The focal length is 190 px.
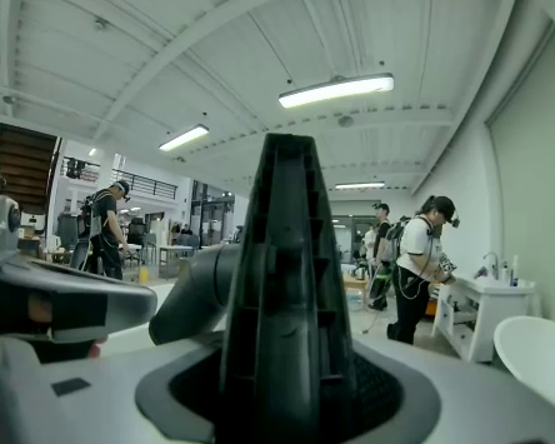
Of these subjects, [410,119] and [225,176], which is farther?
[225,176]

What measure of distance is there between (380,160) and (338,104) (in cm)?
216.3

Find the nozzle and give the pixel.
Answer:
(285, 327)

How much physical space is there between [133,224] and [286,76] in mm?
4515

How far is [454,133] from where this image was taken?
2.033 meters

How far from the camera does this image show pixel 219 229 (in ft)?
16.658

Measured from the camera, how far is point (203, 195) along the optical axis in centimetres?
514.2

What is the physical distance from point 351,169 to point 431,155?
1.836 m

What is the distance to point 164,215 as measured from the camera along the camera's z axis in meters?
4.930

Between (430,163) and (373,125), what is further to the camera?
(430,163)

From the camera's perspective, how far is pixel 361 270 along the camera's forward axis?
9.954ft

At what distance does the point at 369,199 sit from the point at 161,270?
551.6 cm

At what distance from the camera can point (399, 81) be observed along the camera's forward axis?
1676 mm

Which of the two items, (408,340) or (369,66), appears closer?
(408,340)

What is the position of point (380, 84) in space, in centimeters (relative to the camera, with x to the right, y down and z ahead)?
(95.5, -133.3, 144.8)

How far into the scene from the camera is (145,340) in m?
0.752

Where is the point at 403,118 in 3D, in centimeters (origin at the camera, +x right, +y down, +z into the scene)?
(167.7, -144.7, 210.5)

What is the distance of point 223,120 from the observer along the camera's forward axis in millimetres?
2845
